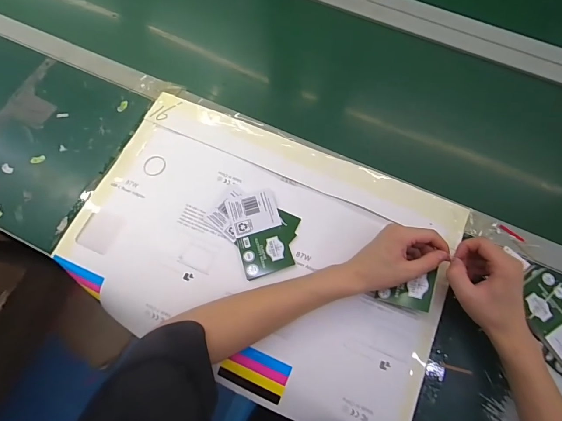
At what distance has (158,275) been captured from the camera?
495mm

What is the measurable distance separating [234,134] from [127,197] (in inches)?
7.61

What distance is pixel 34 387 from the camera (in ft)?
4.007

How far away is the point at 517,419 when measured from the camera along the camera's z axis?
0.382 metres

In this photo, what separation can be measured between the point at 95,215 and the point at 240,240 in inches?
9.06

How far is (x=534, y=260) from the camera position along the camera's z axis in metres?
0.471

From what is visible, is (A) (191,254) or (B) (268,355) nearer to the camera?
(B) (268,355)

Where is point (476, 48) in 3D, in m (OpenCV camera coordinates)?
(0.614, -0.510, 1.035)

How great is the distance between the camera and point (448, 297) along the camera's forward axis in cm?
45.3

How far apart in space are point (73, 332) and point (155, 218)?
84.4 centimetres

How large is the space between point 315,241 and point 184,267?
0.633 ft

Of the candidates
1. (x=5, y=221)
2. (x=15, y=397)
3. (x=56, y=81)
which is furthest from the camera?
(x=15, y=397)

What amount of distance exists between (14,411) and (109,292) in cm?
110.6

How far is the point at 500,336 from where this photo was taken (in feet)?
1.255

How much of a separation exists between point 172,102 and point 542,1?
3.252ft

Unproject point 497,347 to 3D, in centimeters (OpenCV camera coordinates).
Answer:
(25.6, 16.2, 38.8)

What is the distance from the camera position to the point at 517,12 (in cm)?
91.7

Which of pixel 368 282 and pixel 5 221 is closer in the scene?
pixel 368 282

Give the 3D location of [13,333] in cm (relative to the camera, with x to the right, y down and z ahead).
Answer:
(-86.3, 39.7, 115.8)

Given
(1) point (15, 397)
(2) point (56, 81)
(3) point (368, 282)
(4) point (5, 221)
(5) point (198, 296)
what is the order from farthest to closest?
(1) point (15, 397) → (2) point (56, 81) → (4) point (5, 221) → (5) point (198, 296) → (3) point (368, 282)

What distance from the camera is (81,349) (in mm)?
1092

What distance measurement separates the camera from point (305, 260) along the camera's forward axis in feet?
1.621

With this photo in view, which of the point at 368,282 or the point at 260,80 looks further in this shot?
the point at 260,80
